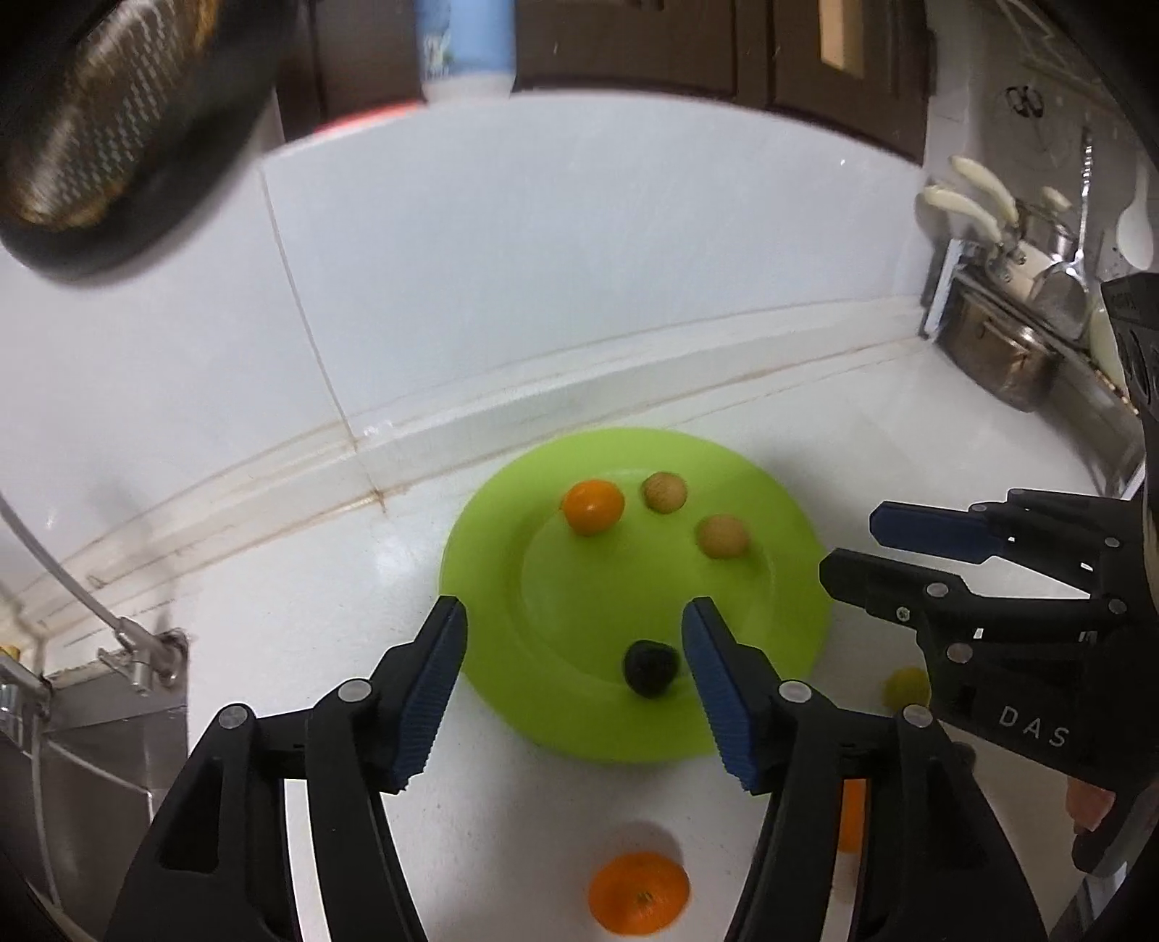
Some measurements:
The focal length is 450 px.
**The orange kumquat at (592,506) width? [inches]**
1.4 inches

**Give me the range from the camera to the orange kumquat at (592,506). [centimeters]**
25.5 centimeters

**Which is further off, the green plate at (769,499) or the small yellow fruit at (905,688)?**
The green plate

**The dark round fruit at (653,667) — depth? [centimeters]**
19.0 centimeters

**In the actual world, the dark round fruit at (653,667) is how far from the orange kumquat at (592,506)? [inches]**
3.9 inches

